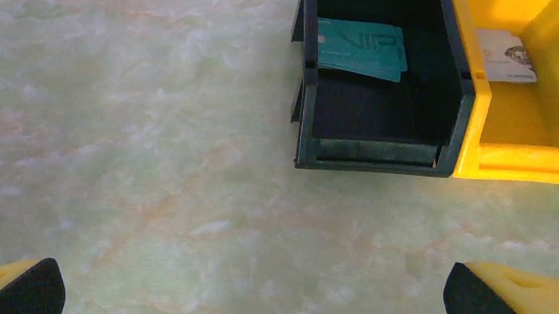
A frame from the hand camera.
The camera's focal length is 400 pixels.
Q1. If the wrist camera rolled 180 degrees about its lens axis, on which side of the teal card seen at <362, 51> would the pale card seen at <506, 57> appear, left or right?
A1. left

Q2. Shove the teal card seen at <362, 51> toward the pale card seen at <506, 57>: does it go left or right in this picture?
A2. right

